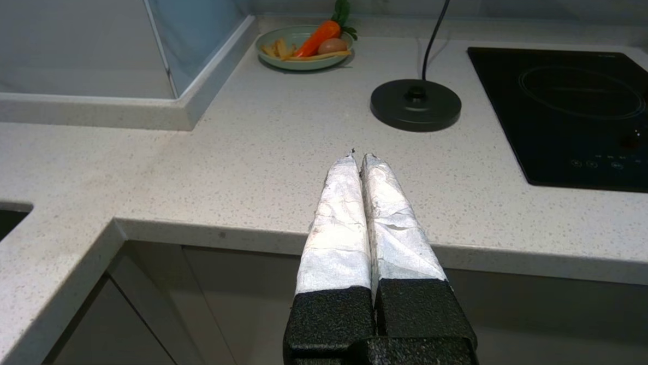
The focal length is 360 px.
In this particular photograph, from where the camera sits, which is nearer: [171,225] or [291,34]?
[171,225]

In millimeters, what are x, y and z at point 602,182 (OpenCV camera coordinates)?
(340, 0, 431)

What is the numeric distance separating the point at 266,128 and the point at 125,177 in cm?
20.2

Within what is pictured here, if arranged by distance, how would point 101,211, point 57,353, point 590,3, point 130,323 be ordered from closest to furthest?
point 57,353 < point 101,211 < point 130,323 < point 590,3

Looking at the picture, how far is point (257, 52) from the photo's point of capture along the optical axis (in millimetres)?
702

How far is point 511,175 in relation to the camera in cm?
45.1

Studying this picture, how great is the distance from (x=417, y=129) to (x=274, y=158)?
214 millimetres

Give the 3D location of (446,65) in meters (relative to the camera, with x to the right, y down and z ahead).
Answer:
(0.239, -0.228, 0.695)

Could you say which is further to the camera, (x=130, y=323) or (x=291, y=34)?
(x=291, y=34)

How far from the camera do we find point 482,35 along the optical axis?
77.7 centimetres

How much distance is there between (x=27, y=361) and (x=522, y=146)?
598 millimetres

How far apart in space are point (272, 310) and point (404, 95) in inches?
15.27

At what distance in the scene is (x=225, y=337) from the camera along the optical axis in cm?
60.6

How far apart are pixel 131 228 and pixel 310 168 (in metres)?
0.226

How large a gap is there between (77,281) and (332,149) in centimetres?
32.9

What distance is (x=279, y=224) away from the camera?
39.9 cm

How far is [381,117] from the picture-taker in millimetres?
549

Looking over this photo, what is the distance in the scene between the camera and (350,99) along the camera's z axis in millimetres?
603

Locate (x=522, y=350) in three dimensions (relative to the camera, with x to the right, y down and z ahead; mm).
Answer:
(282, 239, 501)

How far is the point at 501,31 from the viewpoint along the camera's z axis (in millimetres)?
773

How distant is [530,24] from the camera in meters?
0.767

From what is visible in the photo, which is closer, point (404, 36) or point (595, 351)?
point (595, 351)

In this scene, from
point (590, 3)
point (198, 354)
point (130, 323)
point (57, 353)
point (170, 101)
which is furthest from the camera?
point (590, 3)
